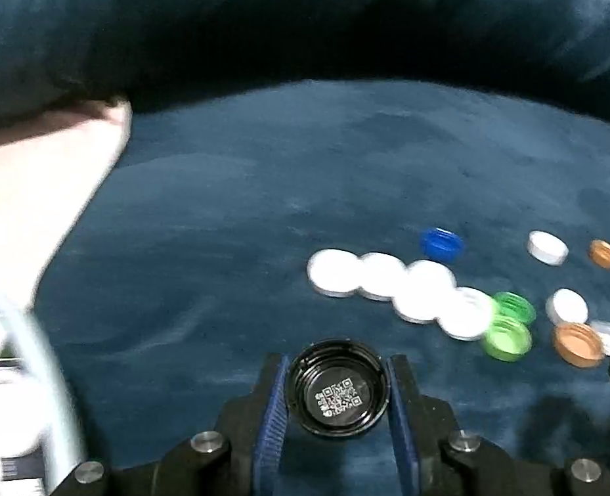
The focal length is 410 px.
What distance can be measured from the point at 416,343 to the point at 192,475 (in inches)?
7.77

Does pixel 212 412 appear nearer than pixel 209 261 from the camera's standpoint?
Yes

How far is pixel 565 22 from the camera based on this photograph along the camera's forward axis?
1.435ft

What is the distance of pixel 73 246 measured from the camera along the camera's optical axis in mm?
285

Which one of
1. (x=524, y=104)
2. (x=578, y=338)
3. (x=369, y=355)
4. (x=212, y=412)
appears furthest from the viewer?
(x=524, y=104)

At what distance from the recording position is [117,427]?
0.644 ft

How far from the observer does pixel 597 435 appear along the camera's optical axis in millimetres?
194

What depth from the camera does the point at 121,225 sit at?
30.7 centimetres

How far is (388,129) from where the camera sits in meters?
0.438

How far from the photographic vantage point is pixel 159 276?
27.1cm

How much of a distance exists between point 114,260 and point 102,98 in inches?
10.74

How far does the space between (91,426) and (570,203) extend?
1.568 feet

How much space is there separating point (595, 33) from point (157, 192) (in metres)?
0.650

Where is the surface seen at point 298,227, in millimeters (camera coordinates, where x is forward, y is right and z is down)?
(319, -5, -16)

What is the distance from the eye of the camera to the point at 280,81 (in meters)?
0.501

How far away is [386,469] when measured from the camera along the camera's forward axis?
191 mm

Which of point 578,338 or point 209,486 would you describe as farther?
point 578,338

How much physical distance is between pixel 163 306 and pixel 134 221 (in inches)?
3.78

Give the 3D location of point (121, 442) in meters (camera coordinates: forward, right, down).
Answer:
(0.191, -0.105, 0.106)

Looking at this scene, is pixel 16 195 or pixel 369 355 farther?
pixel 16 195

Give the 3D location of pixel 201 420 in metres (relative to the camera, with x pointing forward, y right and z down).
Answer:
(0.205, -0.058, 0.094)

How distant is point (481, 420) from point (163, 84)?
0.476 m

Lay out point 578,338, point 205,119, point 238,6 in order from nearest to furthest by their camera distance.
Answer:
point 578,338, point 238,6, point 205,119
